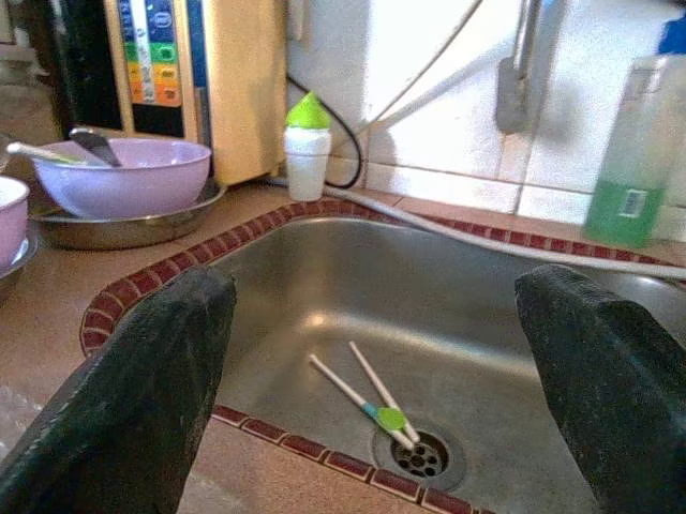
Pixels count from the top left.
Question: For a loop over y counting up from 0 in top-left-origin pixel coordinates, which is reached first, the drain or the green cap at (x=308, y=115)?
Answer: The green cap.

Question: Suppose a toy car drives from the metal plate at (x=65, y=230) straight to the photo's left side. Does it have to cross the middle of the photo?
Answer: No.

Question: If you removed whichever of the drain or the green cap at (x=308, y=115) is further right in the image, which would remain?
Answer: The green cap.

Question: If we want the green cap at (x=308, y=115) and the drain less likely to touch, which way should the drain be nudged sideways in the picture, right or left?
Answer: Right.

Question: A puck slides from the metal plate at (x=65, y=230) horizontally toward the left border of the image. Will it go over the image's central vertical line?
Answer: No.

